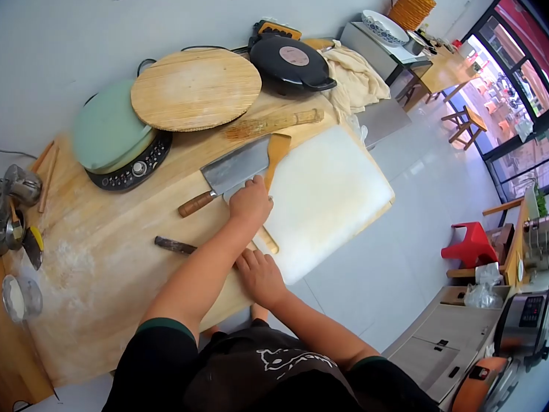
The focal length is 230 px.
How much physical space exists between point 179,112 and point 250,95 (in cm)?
18.3

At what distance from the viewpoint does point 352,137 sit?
69.4cm

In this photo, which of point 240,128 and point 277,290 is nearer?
point 277,290

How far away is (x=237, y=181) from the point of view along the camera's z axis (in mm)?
578

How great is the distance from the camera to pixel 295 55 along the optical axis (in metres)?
0.64

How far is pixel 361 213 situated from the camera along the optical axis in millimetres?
605

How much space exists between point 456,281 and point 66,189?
8.057ft

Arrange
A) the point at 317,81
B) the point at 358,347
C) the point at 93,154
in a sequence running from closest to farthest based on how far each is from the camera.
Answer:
the point at 358,347 → the point at 93,154 → the point at 317,81

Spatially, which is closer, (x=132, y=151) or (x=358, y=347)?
(x=358, y=347)

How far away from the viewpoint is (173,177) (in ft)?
1.87

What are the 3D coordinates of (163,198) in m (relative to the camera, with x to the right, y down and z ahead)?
(-0.290, -0.022, 0.548)

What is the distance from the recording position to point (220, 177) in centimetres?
58.0

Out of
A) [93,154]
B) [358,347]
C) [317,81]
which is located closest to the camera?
[358,347]

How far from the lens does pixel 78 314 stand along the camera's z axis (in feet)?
1.34

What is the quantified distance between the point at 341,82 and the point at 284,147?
39.1 centimetres

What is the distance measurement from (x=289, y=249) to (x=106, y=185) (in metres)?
0.51

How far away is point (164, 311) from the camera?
263 millimetres

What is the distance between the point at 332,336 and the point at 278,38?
2.876 feet

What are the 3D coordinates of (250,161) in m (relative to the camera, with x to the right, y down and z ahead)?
(-0.065, -0.122, 0.608)

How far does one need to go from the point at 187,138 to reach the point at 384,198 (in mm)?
612

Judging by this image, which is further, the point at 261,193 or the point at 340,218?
the point at 340,218

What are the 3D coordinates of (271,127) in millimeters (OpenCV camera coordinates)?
(-7, -225, 631)

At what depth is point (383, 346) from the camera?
1.30 m
